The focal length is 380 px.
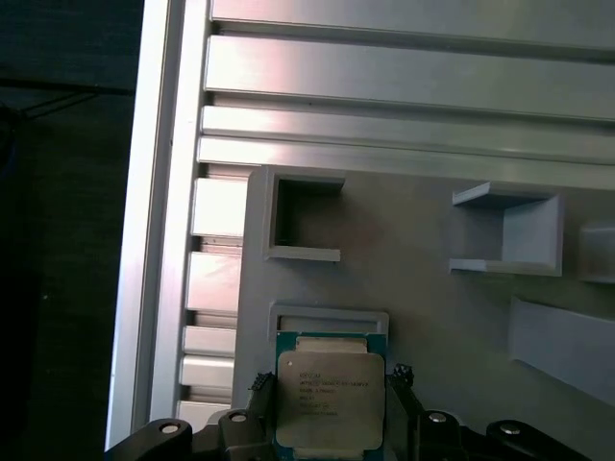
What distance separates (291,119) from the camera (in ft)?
0.68

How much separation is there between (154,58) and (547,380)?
0.893 feet

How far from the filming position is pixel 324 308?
0.610ft

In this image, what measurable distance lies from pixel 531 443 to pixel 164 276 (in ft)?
0.57

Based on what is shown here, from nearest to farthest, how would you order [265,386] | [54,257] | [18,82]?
[265,386] → [18,82] → [54,257]

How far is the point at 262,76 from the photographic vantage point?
20.8 cm

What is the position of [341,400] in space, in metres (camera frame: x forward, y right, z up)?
(0.150, 0.014, -0.065)

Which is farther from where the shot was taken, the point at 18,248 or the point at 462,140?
the point at 18,248

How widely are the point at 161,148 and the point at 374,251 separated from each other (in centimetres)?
12.8

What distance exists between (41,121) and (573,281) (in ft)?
4.23

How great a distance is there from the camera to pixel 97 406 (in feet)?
3.34

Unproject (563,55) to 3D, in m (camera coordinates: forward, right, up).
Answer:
(0.209, 0.143, 0.100)

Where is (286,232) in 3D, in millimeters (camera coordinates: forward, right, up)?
(197, -10, 1)

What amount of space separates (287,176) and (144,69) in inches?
4.48

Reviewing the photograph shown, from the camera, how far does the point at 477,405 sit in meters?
0.20

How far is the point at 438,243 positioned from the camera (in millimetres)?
198

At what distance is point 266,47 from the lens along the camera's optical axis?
0.684 ft

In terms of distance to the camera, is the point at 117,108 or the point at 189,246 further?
the point at 117,108

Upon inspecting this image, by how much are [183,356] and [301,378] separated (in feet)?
0.28

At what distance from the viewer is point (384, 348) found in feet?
0.52

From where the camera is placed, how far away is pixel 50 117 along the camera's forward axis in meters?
1.07

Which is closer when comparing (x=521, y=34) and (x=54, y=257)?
(x=521, y=34)

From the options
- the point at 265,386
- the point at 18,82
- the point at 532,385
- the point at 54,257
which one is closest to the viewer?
the point at 265,386
